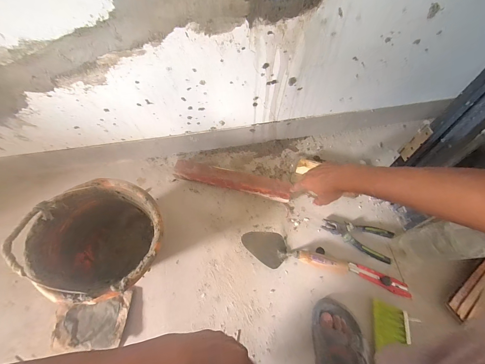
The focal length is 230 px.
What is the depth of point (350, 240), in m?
0.613
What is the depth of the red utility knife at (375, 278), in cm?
58.0
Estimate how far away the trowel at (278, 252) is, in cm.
58.6
